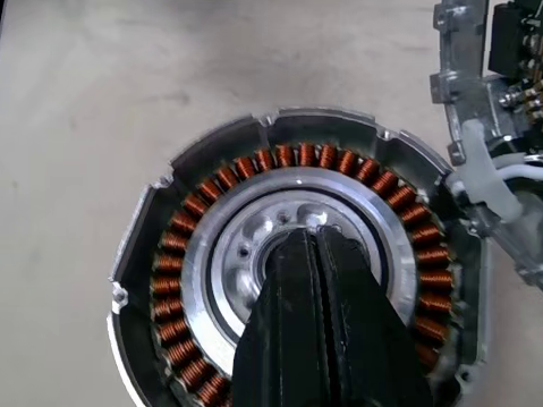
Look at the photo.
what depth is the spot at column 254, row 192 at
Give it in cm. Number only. 11.4
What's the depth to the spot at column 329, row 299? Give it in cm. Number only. 7.3
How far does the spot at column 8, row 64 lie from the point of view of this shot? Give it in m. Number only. 0.190
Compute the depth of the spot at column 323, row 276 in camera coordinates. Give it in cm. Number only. 7.9
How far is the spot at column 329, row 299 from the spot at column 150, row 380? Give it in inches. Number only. 1.9
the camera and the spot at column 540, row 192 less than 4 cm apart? no
